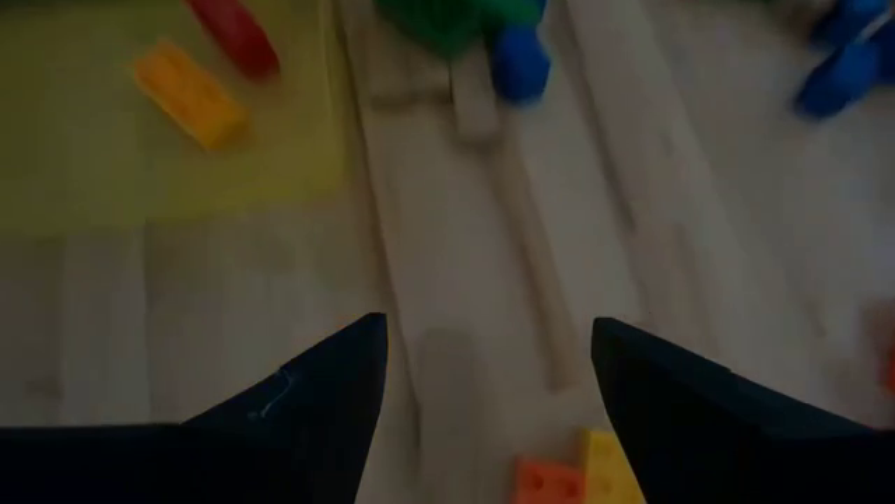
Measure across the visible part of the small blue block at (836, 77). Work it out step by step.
Real size: about 2.9 cm
Opposite edges: (824, 63), (855, 100)
Apparent size = sqrt((855 - 824)^2 + (100 - 63)^2) = 48 px
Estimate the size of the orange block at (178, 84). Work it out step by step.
Real size: about 6.9 cm
Opposite edges: (147, 54), (233, 136)
Apparent size = sqrt((233 - 147)^2 + (136 - 54)^2) = 119 px
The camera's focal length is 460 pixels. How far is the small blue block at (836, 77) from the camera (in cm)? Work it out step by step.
Distance from the camera = focal length * real size / apparent size = 460 * 2.9 / 48 = 27.8 cm
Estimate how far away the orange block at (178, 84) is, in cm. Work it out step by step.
Distance from the camera = focal length * real size / apparent size = 460 * 6.9 / 119 = 26.7 cm
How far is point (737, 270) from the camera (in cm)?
26.4
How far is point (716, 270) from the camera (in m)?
0.263
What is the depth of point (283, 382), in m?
0.071
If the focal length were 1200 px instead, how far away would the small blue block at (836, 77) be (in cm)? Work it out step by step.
Distance from the camera = focal length * real size / apparent size = 1200 * 2.9 / 48 = 72.5 cm
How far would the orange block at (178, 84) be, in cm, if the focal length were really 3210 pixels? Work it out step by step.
Distance from the camera = focal length * real size / apparent size = 3210 * 6.9 / 119 = 186.1 cm
